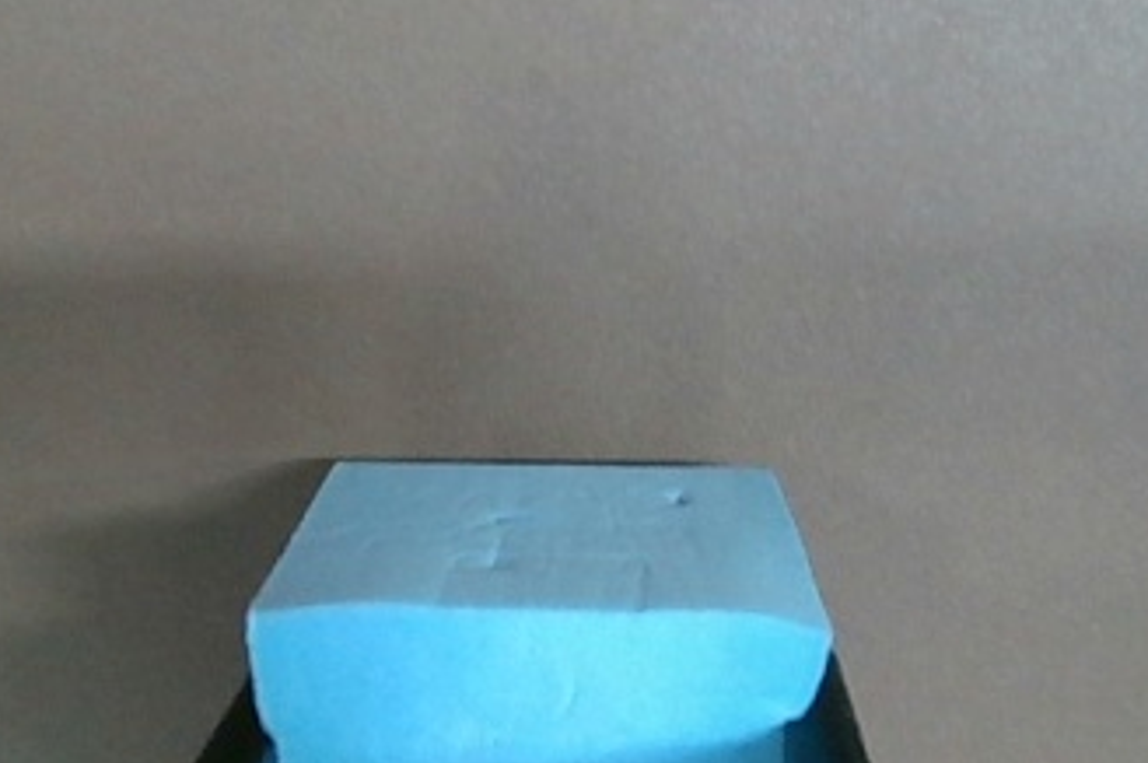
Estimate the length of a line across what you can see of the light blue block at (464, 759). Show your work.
Real size ~ 5.0 cm
Edge pixels: (278, 759), (782, 759)
Size in the image = 782 - 278 = 504 px
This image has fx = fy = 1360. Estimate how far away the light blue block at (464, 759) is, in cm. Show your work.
Depth = focal length * real size / size in the image = 1360 * 5.0 / 504 = 13.5 cm
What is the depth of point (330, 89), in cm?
19.6
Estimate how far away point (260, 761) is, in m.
0.132
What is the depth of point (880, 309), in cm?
20.5
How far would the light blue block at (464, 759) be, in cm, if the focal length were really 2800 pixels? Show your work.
Depth = focal length * real size / size in the image = 2800 * 5.0 / 504 = 27.8 cm
